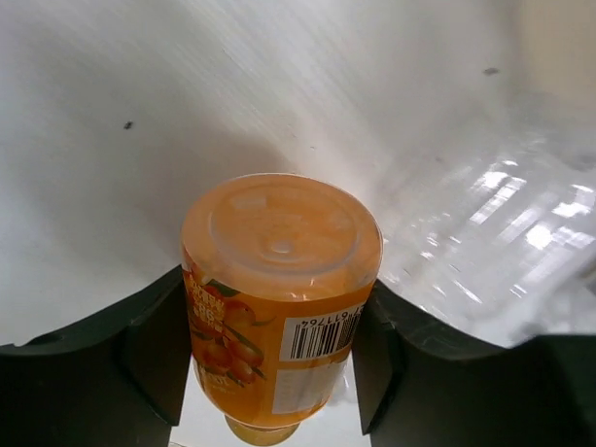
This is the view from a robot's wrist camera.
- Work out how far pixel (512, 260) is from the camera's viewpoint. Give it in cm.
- about 25.5cm
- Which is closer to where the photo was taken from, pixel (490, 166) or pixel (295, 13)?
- pixel (295, 13)
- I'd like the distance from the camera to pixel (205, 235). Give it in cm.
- about 10.5cm
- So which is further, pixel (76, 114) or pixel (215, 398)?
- pixel (76, 114)
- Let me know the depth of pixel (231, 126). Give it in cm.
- about 16.4cm
